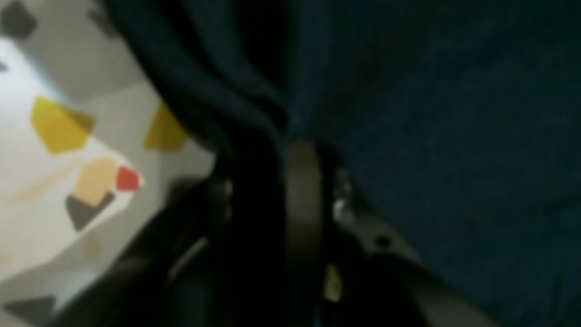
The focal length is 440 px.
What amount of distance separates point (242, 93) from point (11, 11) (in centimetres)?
4.9

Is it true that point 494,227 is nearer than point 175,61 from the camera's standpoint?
No

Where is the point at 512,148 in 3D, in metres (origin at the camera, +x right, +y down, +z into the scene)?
(0.069, -0.004, 0.142)

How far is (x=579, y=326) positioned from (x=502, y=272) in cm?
4.5

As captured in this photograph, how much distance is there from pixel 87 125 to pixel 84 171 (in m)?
0.010

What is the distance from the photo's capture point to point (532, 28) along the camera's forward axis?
140 mm

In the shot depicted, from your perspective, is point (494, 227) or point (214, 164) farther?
point (494, 227)

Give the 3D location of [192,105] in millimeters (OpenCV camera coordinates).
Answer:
(-22, -13, 98)

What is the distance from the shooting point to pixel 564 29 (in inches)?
5.71

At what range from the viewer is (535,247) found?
151 millimetres

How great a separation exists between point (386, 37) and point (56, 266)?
98 millimetres

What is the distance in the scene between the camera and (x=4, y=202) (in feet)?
0.301

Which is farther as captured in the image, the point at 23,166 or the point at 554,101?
the point at 554,101

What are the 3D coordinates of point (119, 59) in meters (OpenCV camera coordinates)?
(-0.037, -0.022, 0.098)

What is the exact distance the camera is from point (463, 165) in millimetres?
135

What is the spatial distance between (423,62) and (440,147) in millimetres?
25

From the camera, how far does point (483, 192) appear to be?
13.9 cm

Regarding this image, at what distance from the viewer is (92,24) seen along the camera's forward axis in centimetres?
9.6

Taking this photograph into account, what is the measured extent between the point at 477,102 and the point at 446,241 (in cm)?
4.3

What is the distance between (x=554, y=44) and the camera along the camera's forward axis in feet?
0.474

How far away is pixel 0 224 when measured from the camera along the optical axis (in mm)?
92
